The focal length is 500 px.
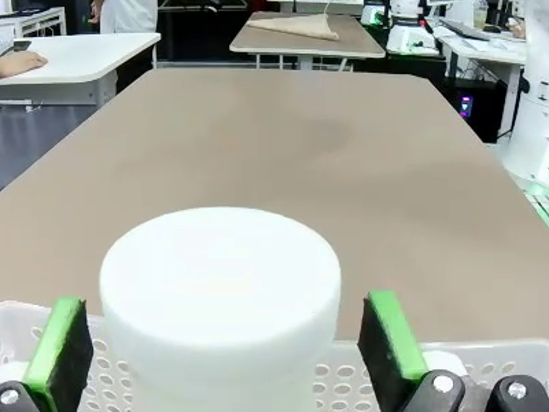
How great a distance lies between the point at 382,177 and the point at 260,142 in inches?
6.90

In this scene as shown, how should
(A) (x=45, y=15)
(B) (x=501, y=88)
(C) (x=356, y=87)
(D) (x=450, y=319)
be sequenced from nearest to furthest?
1. (D) (x=450, y=319)
2. (C) (x=356, y=87)
3. (B) (x=501, y=88)
4. (A) (x=45, y=15)

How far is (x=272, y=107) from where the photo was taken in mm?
780

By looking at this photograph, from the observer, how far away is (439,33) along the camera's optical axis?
2.096 metres

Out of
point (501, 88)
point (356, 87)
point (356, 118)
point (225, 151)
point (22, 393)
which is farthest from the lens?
point (501, 88)

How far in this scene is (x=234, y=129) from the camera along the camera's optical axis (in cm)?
68.4

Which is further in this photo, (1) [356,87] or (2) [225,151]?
(1) [356,87]

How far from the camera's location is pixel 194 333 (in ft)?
0.326

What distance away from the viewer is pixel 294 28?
2.059 m

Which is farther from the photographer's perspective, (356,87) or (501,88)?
(501,88)

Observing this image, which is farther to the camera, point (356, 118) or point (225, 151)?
point (356, 118)

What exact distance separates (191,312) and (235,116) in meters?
0.657

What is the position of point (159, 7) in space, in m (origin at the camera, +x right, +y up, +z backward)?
(-1.014, 1.779, -4.137)

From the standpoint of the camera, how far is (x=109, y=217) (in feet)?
1.508

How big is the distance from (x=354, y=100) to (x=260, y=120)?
19.5 centimetres

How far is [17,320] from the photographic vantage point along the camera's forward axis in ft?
0.740

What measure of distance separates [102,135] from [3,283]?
344mm

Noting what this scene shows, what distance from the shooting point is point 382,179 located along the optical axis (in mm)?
558

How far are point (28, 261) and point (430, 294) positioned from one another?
1.089 ft

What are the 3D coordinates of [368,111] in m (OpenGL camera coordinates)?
(0.152, 0.148, -0.778)

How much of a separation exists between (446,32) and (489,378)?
87.88 inches

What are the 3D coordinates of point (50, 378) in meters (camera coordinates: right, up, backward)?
(-0.050, -0.040, -0.101)

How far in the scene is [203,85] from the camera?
2.923 feet
